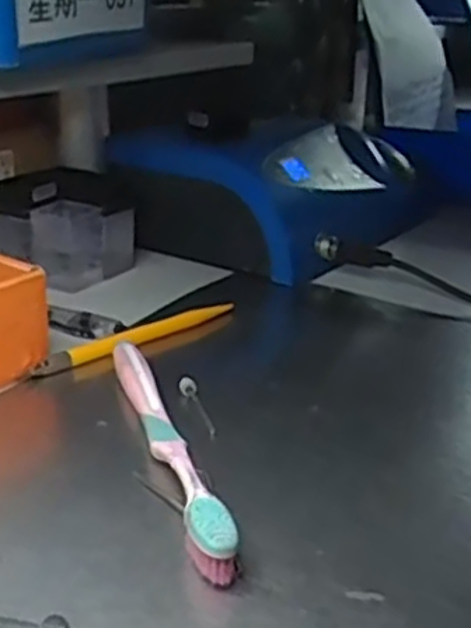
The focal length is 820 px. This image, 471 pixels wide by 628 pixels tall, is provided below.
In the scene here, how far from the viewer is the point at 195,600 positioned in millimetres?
251

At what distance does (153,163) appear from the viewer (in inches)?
22.20

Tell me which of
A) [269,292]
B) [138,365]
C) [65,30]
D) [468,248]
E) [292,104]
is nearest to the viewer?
[138,365]

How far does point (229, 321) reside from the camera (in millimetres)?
480

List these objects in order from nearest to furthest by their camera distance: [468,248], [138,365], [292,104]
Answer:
[138,365], [468,248], [292,104]

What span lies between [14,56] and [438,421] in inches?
10.35

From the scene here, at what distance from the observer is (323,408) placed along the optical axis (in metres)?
0.374

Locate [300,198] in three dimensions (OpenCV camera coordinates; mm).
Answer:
(42, -75, 540)

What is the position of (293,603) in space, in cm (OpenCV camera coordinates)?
(1.8, 9.0, 25.3)

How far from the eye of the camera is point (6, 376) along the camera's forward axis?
1.283 ft

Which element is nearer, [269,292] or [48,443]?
[48,443]

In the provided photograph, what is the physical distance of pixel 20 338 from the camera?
1.283ft

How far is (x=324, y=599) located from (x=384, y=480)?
7.4 centimetres

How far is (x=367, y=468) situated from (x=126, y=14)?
0.965 feet

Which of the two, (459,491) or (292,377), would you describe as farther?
(292,377)

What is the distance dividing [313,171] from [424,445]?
0.880 feet

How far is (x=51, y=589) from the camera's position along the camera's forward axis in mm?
254

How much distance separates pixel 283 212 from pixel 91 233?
0.124m

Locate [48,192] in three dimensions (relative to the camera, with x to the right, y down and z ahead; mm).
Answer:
(-120, -77, 522)

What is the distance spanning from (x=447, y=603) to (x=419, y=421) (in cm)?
12.0

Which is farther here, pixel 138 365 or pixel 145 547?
pixel 138 365

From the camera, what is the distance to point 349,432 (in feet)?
1.165

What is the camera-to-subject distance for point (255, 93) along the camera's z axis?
2.600ft
